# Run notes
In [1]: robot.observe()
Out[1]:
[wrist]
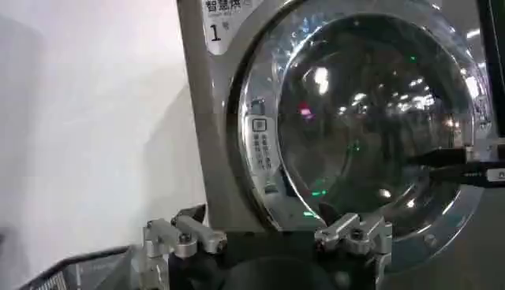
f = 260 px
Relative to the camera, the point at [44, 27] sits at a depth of one hundred eleven centimetres.
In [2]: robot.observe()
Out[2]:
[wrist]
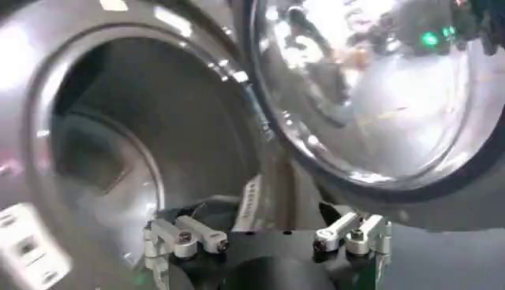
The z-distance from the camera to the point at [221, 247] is thirteen centimetres.
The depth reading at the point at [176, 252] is fourteen centimetres.
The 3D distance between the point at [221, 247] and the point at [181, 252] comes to two centimetres.
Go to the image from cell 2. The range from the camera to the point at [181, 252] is thirteen centimetres.
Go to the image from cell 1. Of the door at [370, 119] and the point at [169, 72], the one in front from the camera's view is the door at [370, 119].
